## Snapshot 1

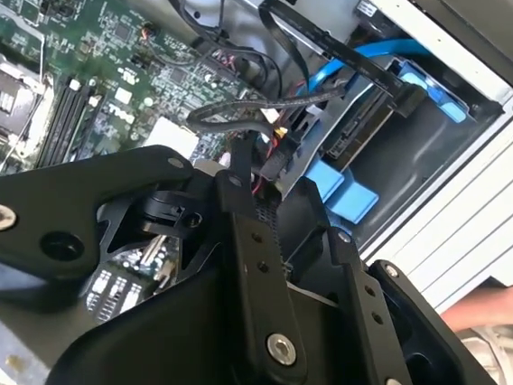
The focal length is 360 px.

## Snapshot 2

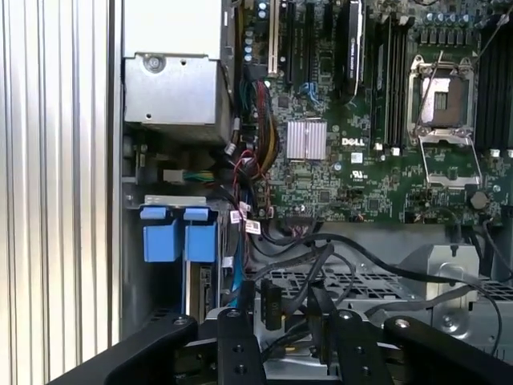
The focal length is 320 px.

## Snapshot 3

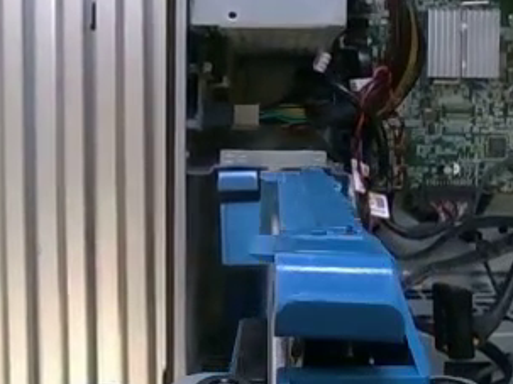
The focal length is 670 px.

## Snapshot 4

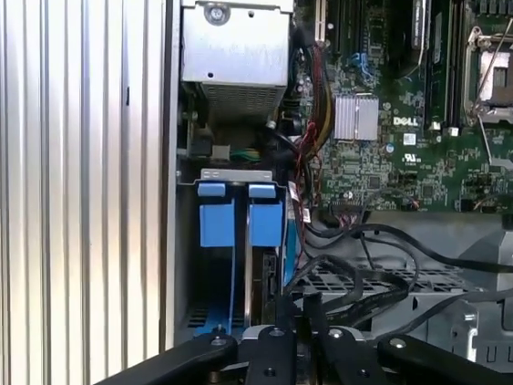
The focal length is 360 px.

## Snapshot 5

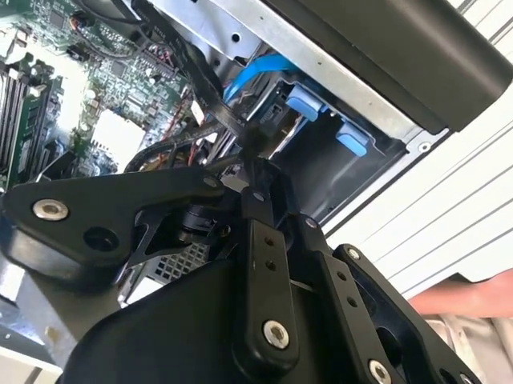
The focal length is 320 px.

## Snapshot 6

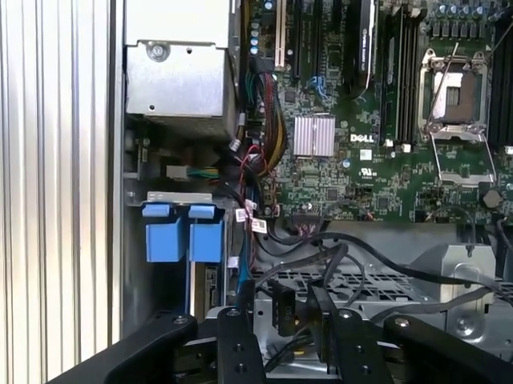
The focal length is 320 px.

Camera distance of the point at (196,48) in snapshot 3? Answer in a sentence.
It's roughly 11.4 inches from the lens.
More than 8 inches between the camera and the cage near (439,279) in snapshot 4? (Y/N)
Y.
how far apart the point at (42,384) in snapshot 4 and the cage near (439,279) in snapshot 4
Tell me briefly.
Around 16.0 inches, point to point.
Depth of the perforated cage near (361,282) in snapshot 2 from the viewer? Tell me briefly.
About 13.5 inches from the camera.
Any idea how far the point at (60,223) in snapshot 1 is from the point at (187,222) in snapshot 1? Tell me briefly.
roughly 1.7 inches
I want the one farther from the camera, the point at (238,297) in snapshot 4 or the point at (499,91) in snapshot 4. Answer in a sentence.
The point at (499,91) in snapshot 4 is the farther one.
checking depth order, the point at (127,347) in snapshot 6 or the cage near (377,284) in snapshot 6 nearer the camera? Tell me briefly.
Going with the point at (127,347) in snapshot 6.
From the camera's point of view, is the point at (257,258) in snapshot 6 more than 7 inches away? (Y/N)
Y.
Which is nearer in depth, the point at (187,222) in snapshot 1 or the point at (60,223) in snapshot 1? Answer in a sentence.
The point at (60,223) in snapshot 1 is nearer the lens.
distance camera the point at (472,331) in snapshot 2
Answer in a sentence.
It's 11.6 inches away.
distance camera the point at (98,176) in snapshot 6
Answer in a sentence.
It's roughly 14.2 inches from the lens.
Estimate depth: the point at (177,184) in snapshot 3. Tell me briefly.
10.5 inches from the camera.
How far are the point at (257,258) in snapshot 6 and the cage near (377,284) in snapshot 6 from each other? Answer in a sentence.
The distance is about 5.2 inches.
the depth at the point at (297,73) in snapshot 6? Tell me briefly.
Close to 13.3 inches.
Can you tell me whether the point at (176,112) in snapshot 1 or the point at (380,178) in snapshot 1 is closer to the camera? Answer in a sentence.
That's the point at (380,178) in snapshot 1.
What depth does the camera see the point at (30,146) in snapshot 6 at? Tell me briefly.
13.9 inches.
